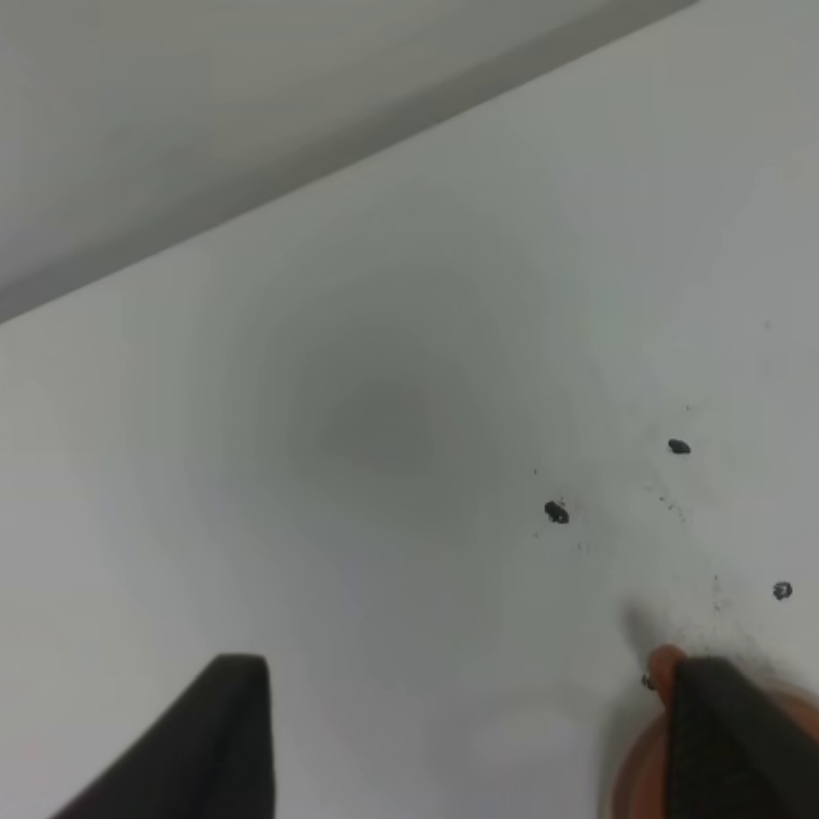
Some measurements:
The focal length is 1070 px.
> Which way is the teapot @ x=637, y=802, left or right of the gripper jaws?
right
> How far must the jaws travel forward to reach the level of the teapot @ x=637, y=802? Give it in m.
0.203
